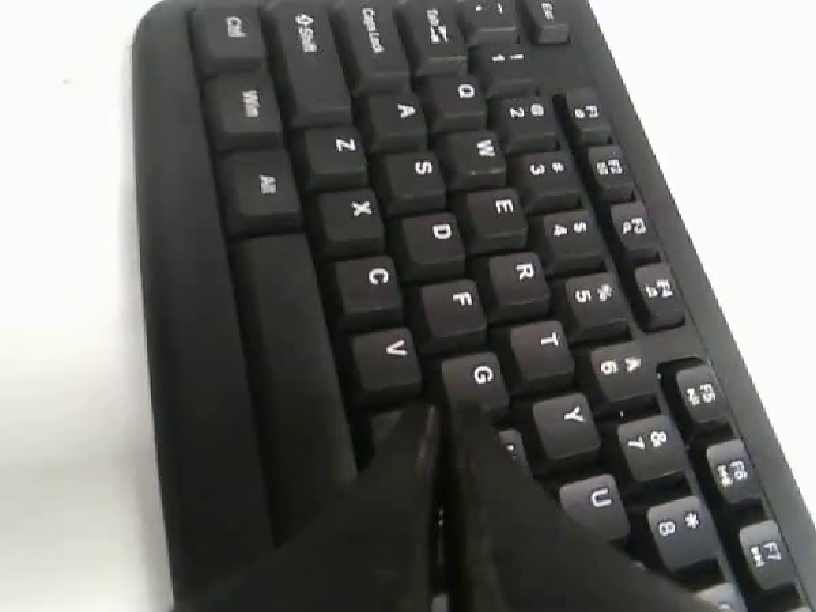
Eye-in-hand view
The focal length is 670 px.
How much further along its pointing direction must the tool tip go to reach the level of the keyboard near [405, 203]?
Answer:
roughly 0.070m
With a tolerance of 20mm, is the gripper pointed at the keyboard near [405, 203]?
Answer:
no
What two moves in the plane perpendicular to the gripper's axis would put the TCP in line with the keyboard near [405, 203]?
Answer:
left: 0.008m, up: 0.036m
